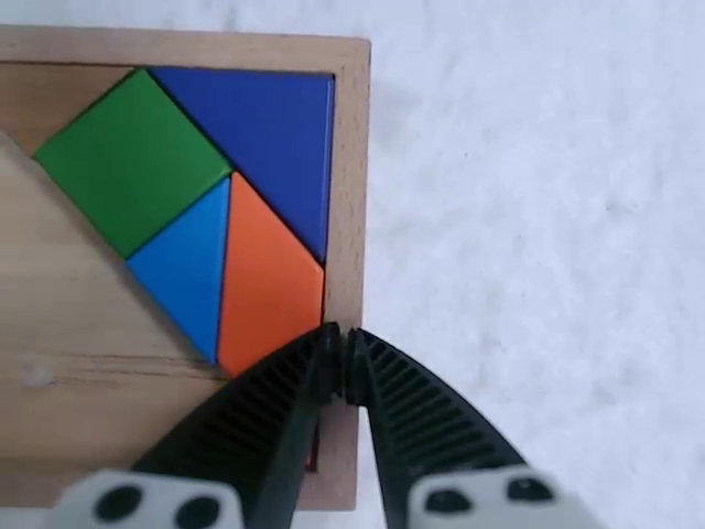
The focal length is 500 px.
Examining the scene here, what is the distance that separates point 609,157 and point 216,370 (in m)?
0.128

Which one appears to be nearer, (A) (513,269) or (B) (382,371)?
(B) (382,371)

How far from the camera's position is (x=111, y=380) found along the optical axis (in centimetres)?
13.2

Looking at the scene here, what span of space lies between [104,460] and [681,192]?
7.03 inches

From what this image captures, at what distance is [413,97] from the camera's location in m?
0.146

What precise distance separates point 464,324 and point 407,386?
1.74 inches

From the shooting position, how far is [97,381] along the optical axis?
132 mm

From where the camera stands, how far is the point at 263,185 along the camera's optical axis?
0.133m

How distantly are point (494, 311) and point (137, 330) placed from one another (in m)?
0.099

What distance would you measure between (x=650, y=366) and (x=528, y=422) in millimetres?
39

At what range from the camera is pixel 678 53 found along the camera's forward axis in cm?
15.1

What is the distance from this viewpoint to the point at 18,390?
0.131 metres

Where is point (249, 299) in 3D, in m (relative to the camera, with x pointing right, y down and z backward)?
(-0.030, 0.009, -0.130)

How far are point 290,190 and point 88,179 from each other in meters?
0.053

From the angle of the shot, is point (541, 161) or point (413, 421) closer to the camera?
point (413, 421)

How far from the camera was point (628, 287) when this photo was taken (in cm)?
14.5

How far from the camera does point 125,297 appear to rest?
13.4cm

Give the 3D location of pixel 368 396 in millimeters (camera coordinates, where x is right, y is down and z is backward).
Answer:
(1, 28, -108)

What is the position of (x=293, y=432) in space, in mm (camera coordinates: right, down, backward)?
(-13, 32, -95)

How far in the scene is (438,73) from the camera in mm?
147
